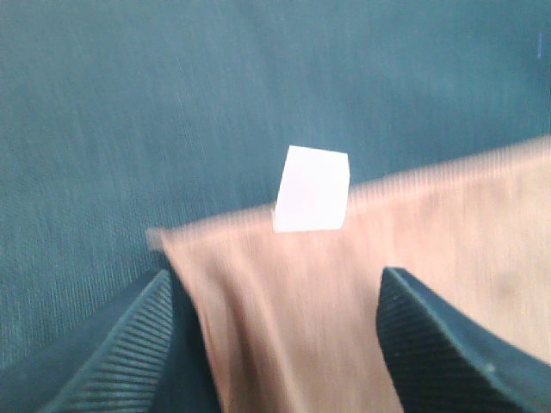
Input: how far is the hand from the grey cloth near <151, 114> at the finger tips
Give it in inches. Tell me briefly.
Output: Close to 5.4 in.
